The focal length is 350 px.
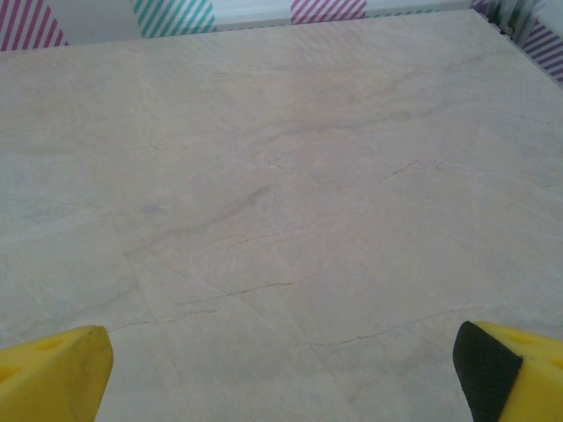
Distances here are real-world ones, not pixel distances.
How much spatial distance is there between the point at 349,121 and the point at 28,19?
0.377 m

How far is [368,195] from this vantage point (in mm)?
213

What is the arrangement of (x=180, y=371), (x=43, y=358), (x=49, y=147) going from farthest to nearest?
1. (x=49, y=147)
2. (x=180, y=371)
3. (x=43, y=358)

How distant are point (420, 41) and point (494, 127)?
0.139 m

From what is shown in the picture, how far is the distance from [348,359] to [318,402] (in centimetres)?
2.2

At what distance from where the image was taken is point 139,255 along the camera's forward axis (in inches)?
7.64

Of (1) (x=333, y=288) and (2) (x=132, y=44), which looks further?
(2) (x=132, y=44)

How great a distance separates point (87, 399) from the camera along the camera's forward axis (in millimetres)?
84

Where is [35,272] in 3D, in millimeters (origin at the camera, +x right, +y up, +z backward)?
(-135, -34, -191)

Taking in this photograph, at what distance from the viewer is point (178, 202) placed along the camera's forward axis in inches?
8.58

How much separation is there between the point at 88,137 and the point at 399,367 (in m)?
0.265

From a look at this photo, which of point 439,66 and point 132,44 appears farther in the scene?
point 132,44

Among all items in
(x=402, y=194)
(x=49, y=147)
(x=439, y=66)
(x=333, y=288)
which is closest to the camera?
(x=333, y=288)

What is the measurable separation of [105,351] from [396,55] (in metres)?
0.333

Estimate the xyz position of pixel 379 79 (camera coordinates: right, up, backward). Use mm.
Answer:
(88, 114, -296)

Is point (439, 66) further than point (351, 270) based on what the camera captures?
Yes

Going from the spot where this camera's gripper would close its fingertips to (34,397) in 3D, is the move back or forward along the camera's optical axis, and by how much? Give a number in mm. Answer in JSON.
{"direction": "back", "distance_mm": 26}

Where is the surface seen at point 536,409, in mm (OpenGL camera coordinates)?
(50, -38, -66)

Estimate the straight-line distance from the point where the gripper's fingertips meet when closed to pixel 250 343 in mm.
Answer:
73

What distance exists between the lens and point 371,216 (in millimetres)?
202

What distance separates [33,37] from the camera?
1.276ft

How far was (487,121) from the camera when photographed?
0.251 metres

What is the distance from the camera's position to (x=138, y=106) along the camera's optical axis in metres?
0.291

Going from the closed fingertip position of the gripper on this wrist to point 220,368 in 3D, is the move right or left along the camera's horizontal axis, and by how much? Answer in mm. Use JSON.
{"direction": "left", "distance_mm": 27}

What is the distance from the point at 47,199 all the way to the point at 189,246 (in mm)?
111

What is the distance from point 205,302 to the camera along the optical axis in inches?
6.83

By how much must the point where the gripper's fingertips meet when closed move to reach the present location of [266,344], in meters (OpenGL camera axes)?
(-0.007, -0.026, -0.066)
